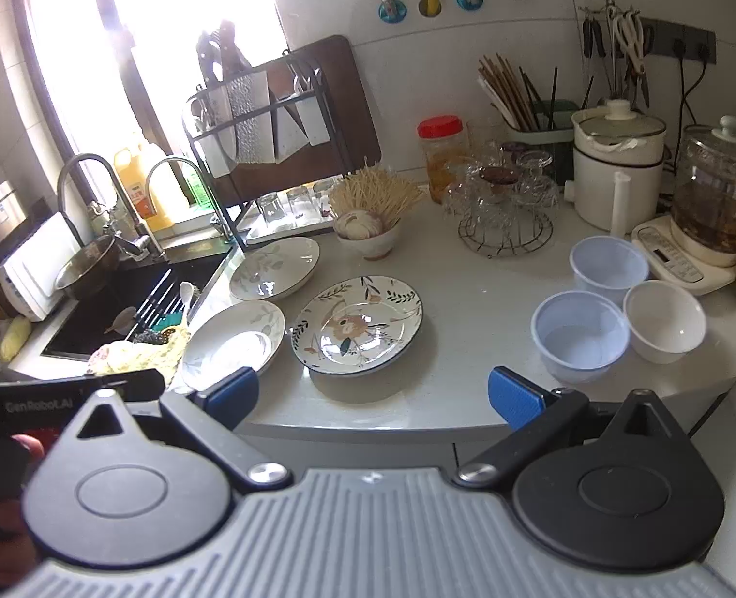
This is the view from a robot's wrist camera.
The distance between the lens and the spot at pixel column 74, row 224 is 103 centimetres.
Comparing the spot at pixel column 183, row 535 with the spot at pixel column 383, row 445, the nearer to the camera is the spot at pixel column 183, row 535.
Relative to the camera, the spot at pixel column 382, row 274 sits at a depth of 59 centimetres.
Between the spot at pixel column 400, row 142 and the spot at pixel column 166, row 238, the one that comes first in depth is the spot at pixel column 400, row 142.
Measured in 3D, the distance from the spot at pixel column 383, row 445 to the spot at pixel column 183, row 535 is 39 centimetres.
